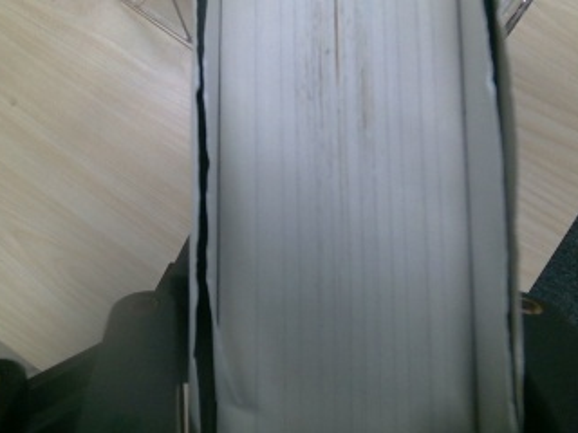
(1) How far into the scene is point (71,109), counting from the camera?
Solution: around 0.289m
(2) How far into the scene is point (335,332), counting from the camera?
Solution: around 0.063m
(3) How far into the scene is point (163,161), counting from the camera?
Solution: around 0.289m
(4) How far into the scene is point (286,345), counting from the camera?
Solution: around 0.063m
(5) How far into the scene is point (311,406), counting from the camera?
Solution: around 0.063m
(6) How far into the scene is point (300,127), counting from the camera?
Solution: around 0.065m
